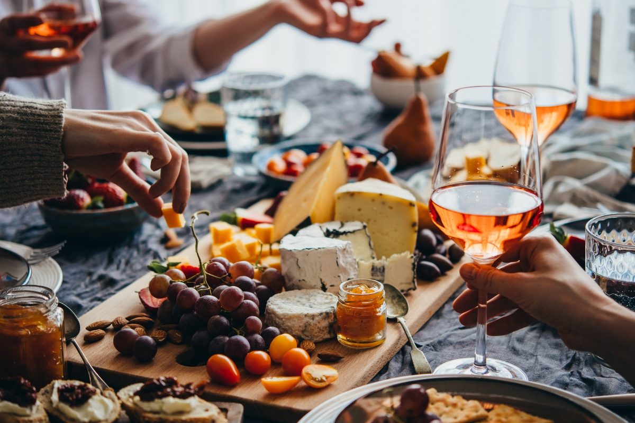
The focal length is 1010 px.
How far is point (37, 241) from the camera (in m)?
1.034
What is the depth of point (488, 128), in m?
0.734
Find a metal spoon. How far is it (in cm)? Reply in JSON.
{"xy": [70, 338], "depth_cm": 83.3}
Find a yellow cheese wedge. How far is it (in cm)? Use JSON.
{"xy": [312, 193], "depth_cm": 99.6}
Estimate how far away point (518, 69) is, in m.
0.980
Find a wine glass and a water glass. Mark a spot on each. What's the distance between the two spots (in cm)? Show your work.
Wine glass: at (488, 190), depth ≈ 74.5 cm
Water glass: at (252, 115), depth ≈ 122.0 cm
Offset in the image plane ≈ 22.8 cm
Depth offset = 122.0 − 74.5 = 47.5 cm
Distance = √(offset in the image plane² + depth offset²) = √(22.8² + 47.5²) = 52.7 cm
